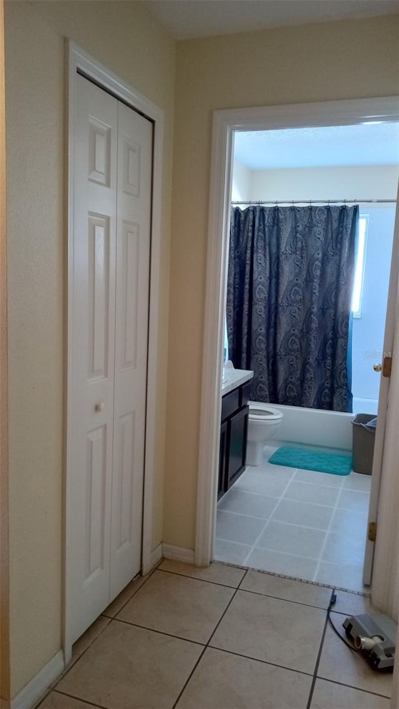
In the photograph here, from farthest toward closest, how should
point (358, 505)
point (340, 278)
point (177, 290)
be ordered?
point (340, 278) > point (358, 505) > point (177, 290)

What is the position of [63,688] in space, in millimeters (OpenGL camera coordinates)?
(-467, -1144, -1828)

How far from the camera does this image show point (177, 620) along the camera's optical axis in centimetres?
223

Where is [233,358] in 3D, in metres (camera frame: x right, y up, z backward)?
(0.32, -0.04, -5.02)

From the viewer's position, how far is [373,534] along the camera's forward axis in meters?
2.46

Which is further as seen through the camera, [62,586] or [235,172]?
[235,172]

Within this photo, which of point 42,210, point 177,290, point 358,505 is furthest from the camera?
point 358,505

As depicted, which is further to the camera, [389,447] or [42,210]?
[389,447]

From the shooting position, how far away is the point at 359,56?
2203mm

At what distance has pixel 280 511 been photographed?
11.0ft

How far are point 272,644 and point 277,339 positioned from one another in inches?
120

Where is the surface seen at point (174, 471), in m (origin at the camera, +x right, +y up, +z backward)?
(-0.12, -0.59, -2.69)

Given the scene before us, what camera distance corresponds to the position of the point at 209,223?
97.5 inches

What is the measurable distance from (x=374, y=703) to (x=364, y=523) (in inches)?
59.2

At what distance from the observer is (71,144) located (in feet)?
5.68

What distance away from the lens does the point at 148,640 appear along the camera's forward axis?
6.87 feet

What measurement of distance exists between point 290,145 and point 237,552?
305cm

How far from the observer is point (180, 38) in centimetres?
242

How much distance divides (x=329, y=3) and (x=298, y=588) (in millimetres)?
2502

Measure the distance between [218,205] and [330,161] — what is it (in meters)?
2.66

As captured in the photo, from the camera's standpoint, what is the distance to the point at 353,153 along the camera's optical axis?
172 inches

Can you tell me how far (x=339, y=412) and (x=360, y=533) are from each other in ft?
5.40

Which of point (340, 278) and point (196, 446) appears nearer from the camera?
point (196, 446)
